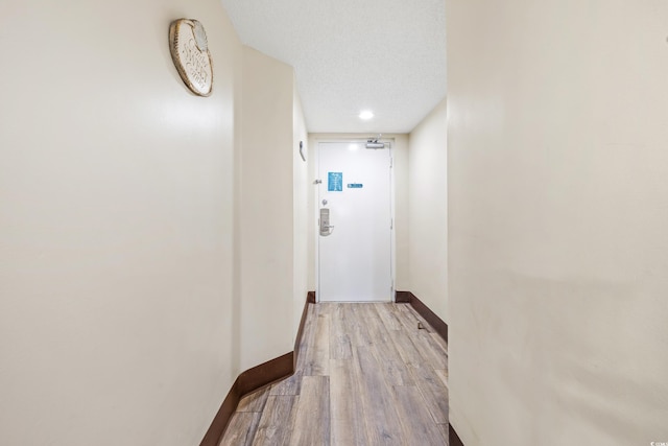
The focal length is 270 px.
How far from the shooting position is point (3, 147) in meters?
0.48

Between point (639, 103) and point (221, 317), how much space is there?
1713mm

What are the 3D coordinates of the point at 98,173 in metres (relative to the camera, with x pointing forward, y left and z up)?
(0.67, 0.58, 0.12)

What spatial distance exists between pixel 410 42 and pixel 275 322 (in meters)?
2.10

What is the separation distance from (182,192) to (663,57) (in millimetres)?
1328

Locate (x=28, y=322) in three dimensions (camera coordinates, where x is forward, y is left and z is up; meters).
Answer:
(0.52, 0.58, -0.19)

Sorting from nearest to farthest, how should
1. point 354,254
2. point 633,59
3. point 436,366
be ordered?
point 633,59 < point 436,366 < point 354,254

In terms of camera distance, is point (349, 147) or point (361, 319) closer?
point (361, 319)

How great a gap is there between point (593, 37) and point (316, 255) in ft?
10.9

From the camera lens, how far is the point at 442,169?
2.71m

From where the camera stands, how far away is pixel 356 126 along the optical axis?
3479mm

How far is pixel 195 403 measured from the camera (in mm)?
1168

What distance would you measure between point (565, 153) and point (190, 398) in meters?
1.54

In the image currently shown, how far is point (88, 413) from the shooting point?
64 centimetres

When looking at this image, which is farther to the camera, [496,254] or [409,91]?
[409,91]

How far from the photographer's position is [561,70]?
0.69 meters

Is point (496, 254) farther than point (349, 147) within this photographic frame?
No

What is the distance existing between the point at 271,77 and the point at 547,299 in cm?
202

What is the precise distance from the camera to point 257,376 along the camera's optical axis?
71.7 inches

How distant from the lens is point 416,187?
346 cm

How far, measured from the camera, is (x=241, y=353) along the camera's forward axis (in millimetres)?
1758

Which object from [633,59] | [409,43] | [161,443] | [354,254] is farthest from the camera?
[354,254]

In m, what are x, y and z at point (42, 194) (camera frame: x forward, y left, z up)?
(0.54, 0.58, 0.06)
